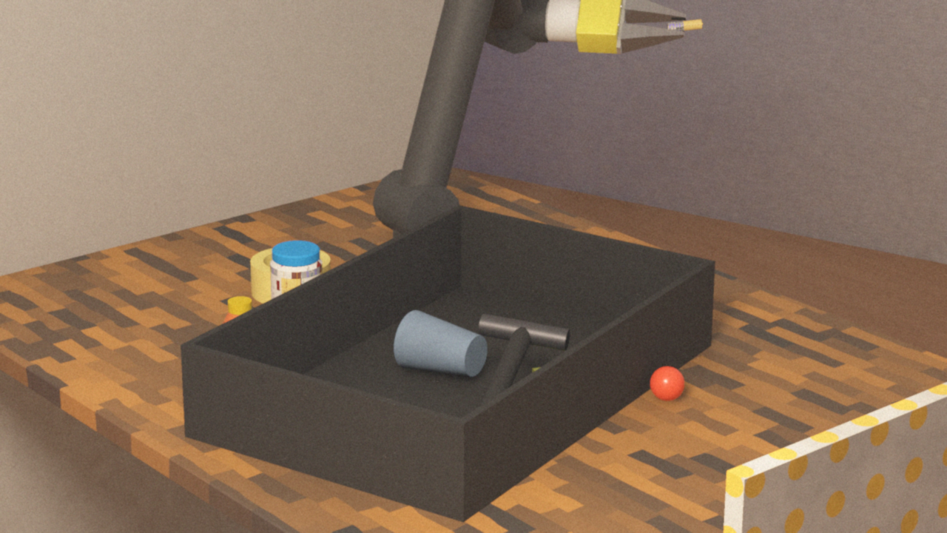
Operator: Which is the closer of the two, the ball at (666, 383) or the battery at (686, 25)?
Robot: the ball
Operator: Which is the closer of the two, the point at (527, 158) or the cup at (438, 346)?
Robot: the cup at (438, 346)
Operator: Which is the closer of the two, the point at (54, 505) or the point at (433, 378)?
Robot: the point at (433, 378)
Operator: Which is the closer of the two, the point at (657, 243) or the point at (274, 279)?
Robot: the point at (274, 279)
